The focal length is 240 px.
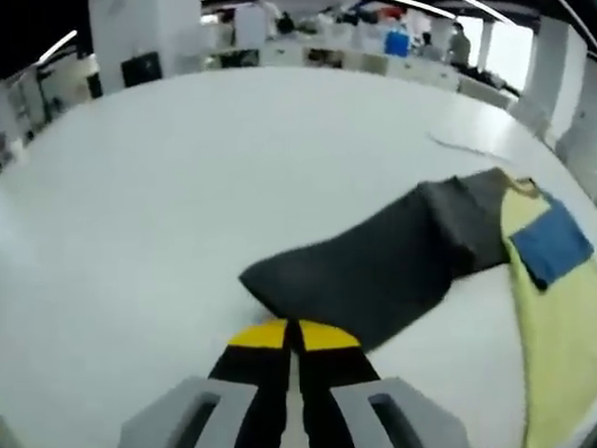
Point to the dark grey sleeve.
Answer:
(378, 272)

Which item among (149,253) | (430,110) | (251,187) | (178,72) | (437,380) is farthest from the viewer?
(178,72)

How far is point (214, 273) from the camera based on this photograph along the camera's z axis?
0.185 m

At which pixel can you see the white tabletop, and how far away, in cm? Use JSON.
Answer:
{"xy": [147, 204], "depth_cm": 24.1}

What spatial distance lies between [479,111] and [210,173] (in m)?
0.927

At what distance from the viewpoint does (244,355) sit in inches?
3.08

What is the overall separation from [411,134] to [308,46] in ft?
6.238

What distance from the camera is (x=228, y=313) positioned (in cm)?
16.2

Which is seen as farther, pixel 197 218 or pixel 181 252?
pixel 197 218

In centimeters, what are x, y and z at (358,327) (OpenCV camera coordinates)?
(3.6, 6.1, 13.1)

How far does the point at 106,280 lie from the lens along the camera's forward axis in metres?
0.169

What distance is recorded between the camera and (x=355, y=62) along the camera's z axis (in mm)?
3411

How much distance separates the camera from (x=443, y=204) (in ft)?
0.766

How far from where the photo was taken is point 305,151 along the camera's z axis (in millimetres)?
320

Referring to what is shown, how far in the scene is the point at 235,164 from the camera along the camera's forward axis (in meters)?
0.295

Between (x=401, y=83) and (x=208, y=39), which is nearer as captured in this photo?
(x=401, y=83)

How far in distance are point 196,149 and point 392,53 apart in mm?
2336

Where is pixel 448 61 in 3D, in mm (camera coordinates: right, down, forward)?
(2748, -2910, 2967)

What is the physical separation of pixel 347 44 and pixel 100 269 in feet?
7.653
